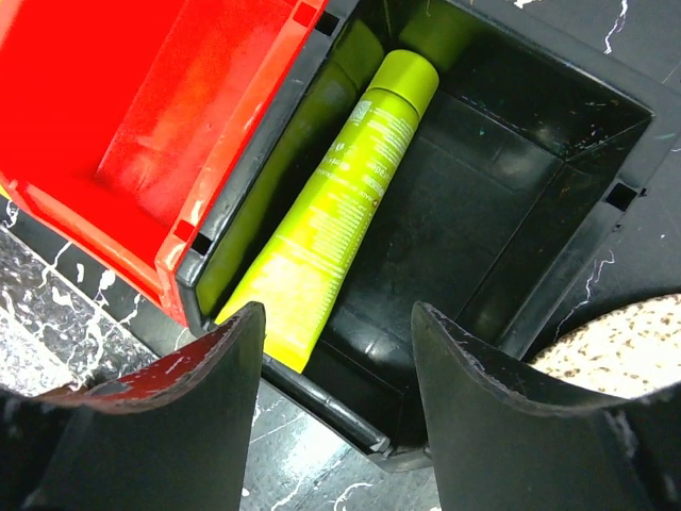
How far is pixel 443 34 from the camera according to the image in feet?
0.518

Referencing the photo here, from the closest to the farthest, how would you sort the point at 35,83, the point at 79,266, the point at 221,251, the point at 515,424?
1. the point at 515,424
2. the point at 221,251
3. the point at 35,83
4. the point at 79,266

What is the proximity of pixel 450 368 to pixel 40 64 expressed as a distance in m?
0.212

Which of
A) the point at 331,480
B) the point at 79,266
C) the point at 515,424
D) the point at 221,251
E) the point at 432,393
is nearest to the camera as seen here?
the point at 515,424

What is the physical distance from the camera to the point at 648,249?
199mm

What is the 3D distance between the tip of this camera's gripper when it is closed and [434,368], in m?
0.046

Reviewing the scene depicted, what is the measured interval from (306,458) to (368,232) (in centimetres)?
13.2

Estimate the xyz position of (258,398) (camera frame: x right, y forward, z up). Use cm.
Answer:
(-5.0, 23.8, -7.9)

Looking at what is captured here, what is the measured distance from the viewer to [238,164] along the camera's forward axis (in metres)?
0.150

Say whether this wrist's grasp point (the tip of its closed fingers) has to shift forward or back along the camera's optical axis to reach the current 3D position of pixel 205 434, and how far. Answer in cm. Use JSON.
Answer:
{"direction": "back", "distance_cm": 6.6}

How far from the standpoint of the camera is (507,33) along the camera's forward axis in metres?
0.135

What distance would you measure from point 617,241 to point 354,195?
132 millimetres

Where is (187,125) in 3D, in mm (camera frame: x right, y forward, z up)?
(-89, 236, 77)

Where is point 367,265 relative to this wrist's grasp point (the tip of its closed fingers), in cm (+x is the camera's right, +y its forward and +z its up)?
(1.4, 7.1, 1.6)

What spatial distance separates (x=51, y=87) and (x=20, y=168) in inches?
1.73

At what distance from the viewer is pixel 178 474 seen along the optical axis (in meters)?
0.069

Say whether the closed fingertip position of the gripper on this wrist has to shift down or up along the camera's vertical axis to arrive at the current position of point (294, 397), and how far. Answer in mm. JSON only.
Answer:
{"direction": "down", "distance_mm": 46}

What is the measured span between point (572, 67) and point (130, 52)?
8.18 inches

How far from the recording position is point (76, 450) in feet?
0.158

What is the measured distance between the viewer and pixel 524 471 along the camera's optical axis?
2.41 inches

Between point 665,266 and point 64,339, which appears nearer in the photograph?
point 665,266

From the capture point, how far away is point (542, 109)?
0.166 meters

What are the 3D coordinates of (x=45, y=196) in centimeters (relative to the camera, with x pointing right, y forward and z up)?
(-14.9, 20.4, 3.2)

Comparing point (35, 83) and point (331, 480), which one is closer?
point (35, 83)

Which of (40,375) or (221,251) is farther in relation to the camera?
(40,375)

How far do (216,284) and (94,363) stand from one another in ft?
0.461

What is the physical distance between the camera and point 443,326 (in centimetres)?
11.6
